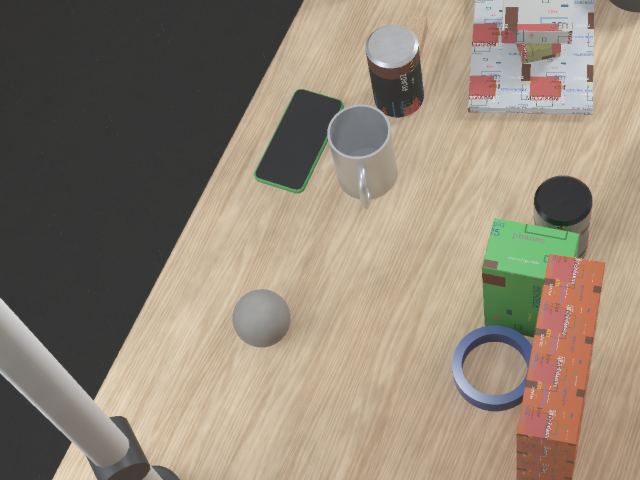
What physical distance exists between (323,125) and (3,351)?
29.48 inches

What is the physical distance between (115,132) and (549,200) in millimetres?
1337

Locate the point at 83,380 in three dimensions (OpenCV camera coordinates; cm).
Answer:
(-43.5, 25.9, 235.5)

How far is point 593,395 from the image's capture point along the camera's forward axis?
4.830 feet

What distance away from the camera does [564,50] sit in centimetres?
167.7

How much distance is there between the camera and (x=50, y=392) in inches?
43.60

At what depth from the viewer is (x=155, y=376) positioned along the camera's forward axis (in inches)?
61.31

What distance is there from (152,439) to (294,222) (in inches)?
12.86

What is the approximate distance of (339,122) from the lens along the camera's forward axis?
1.58 metres

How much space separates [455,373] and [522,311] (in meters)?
0.11

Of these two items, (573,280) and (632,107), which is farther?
(632,107)

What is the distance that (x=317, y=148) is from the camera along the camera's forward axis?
65.53 inches

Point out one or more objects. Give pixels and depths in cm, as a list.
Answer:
- ball (261, 318): 150.0 cm

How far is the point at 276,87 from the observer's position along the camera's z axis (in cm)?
172.7

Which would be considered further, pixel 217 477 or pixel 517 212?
pixel 517 212

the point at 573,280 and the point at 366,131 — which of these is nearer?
the point at 573,280

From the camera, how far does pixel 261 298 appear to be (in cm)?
151.0

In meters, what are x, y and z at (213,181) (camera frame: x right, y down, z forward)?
(-0.139, -0.076, 1.673)
